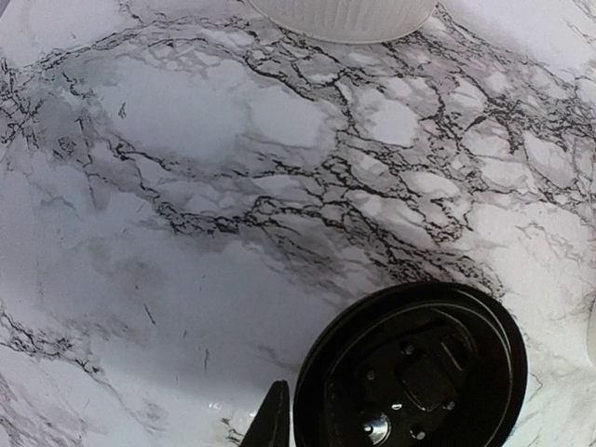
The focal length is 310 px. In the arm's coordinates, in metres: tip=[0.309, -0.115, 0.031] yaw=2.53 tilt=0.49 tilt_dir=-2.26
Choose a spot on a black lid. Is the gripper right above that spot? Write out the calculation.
Black lid: at (426, 358)
Spot straight below the gripper: (306, 386)
Offset right in the image ≈ 0.047 m
Offset up in the image ≈ 0.004 m
Image right, in the arm's axes = (cos(yaw), sin(yaw)) = (cos(2.53), sin(2.53)) = (-0.819, 0.574)
Image up, in the arm's axes = (-sin(yaw), cos(yaw)) = (-0.574, -0.819)
Move = offset right × image right + offset up × image up = 0.047 × (-0.819, 0.574) + 0.004 × (-0.574, -0.819) = (-0.041, 0.024) m
New position = tip + move = (0.309, -0.115) + (-0.041, 0.024) = (0.268, -0.091) m
Distance to move = √((-0.041)² + 0.024²) = 0.048 m
Lined up (within 0.02 m)? 0.048 ≥ 0.02, so no
